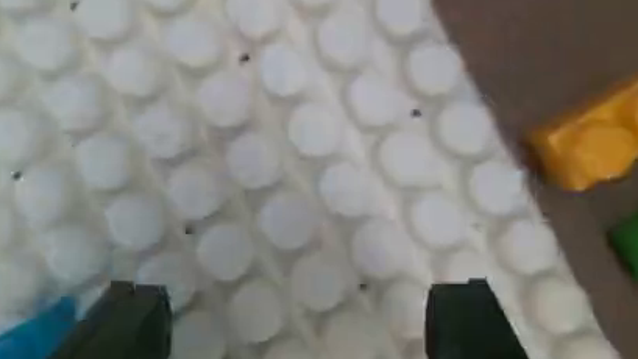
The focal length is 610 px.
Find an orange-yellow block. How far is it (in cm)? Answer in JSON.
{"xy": [593, 144], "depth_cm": 27.0}
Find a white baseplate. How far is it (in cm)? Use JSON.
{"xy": [212, 100], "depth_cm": 28.2}
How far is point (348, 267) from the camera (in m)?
0.284
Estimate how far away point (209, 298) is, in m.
0.282
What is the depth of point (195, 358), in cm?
27.6
